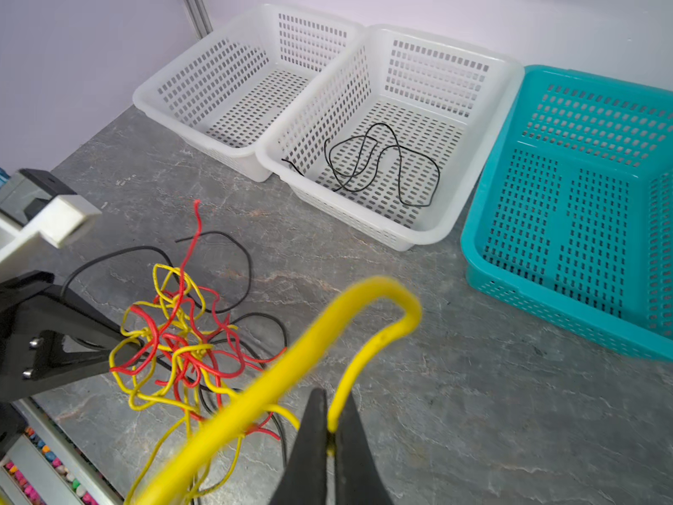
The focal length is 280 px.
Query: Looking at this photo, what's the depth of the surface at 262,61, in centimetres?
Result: Around 60.0 centimetres.
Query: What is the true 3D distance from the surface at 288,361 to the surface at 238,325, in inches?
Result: I get 13.2 inches.
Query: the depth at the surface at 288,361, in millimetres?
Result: That's 68 millimetres.
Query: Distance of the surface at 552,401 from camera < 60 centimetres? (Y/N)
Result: Y.
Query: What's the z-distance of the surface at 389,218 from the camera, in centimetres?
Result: I'd say 42.6 centimetres.
